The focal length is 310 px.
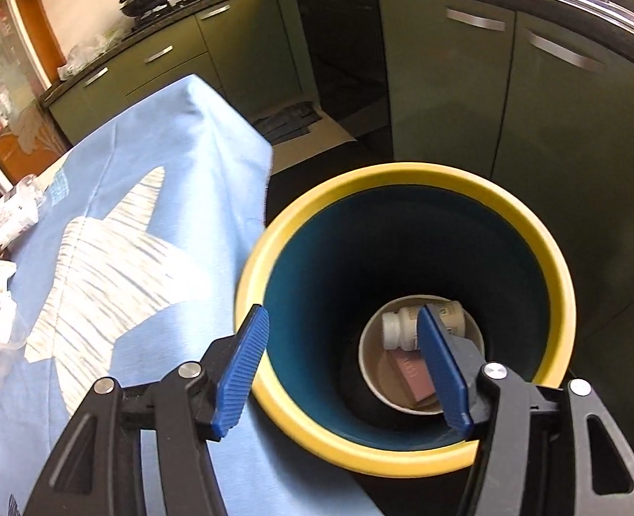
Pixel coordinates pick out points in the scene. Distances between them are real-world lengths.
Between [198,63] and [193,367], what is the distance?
62.24 inches

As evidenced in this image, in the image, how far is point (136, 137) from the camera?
0.301m

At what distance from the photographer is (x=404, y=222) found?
10.60 inches

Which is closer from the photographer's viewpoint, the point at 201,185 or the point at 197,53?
the point at 201,185

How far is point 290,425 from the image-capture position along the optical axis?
15.5cm

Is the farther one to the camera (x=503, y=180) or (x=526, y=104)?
(x=503, y=180)

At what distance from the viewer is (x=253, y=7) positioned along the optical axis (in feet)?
3.543

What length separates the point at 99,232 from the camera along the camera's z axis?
222mm

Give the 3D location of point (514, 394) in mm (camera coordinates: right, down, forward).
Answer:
(51, 38, 63)

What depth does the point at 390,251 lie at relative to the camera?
29.3cm

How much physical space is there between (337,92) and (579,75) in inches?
39.99

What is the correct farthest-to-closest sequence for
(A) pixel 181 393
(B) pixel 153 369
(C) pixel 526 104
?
(C) pixel 526 104
(B) pixel 153 369
(A) pixel 181 393

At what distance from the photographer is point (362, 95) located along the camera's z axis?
0.950 metres

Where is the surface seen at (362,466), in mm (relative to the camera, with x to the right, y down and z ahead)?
(21, 112, 135)

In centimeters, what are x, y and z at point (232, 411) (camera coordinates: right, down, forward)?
(-2.4, 4.3, 7.7)

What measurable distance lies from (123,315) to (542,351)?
273 millimetres

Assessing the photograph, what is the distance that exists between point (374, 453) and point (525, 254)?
17.9cm

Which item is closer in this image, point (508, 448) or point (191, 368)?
point (508, 448)

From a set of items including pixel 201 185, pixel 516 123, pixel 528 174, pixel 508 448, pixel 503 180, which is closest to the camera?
pixel 508 448

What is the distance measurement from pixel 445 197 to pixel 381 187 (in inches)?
2.23

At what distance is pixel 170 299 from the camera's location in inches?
6.56

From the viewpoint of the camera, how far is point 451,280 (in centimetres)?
28.9

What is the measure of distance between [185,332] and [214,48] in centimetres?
152.5
